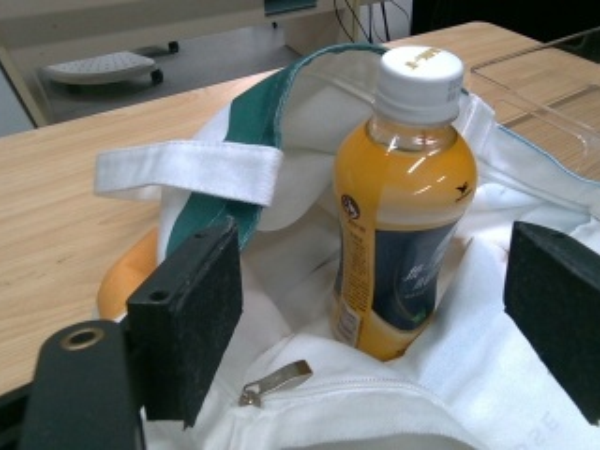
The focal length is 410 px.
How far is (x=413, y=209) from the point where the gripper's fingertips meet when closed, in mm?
45

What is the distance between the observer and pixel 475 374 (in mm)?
191

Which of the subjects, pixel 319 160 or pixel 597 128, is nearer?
pixel 319 160

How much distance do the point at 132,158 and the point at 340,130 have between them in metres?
0.106

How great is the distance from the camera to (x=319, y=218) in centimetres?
29.5

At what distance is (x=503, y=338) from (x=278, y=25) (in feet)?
7.800

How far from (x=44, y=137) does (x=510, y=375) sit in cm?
45.4

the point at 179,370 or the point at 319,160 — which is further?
the point at 319,160

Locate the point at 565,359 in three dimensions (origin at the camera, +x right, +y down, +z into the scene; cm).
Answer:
(5.2, 2.6, 7.5)

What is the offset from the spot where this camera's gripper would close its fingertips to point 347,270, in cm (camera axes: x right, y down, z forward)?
(0.5, 1.6, 8.9)

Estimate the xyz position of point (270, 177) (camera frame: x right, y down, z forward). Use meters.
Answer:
(-0.011, -0.019, 0.158)

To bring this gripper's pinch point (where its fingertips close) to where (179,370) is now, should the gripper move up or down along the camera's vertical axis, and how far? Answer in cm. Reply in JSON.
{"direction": "down", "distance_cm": 1.8}

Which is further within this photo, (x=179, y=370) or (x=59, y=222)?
(x=59, y=222)

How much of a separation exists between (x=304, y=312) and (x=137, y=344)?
191 millimetres

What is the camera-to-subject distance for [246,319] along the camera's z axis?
201mm

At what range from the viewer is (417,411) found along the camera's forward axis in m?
0.147

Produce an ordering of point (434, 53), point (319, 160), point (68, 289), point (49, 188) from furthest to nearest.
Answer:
1. point (49, 188)
2. point (68, 289)
3. point (319, 160)
4. point (434, 53)

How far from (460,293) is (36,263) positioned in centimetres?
28.5

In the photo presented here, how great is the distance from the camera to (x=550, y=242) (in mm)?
81

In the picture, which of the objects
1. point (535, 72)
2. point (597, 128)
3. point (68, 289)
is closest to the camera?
point (68, 289)

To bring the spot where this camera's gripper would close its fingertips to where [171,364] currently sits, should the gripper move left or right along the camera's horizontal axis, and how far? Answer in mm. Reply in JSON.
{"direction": "left", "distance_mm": 41}

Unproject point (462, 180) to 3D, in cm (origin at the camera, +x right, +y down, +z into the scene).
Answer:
(6.1, -1.7, 14.8)

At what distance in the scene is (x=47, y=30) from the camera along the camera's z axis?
1.202m

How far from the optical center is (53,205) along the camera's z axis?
0.345m

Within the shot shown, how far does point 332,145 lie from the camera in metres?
0.224

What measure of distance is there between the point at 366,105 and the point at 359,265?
8.4 centimetres

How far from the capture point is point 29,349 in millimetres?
250
